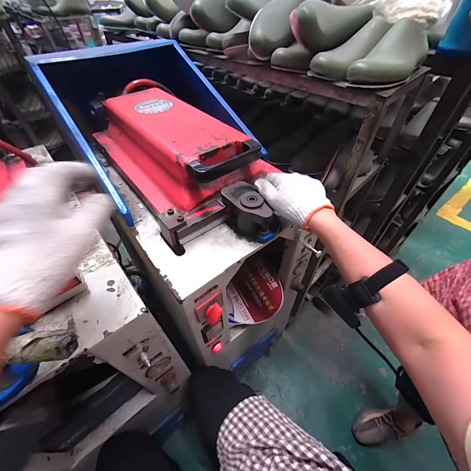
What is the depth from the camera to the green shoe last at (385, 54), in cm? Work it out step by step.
Edges: (361, 84), (424, 24)
Real size parallel to the image plane ~ 17.5 cm
Size in pixels = sqrt((424 - 361)**2 + (84 - 24)**2) = 87 px
Focal length ~ 240 px
Distance = focal length * real size / size in pixels = 240 * 17.5 / 87 = 48.3 cm
